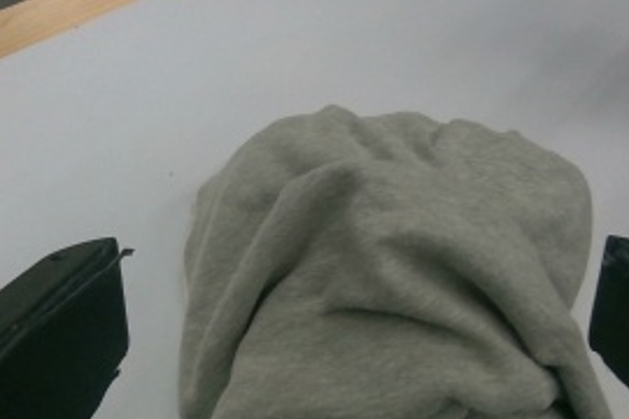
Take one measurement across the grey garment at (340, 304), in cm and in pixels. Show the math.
Real span ~ 14.2 cm
Endpoints: (189, 304), (569, 304)
Span in pixels = 569 - 189 = 380 px
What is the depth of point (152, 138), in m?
0.32
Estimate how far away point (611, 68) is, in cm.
39.1
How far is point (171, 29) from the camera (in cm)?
39.2
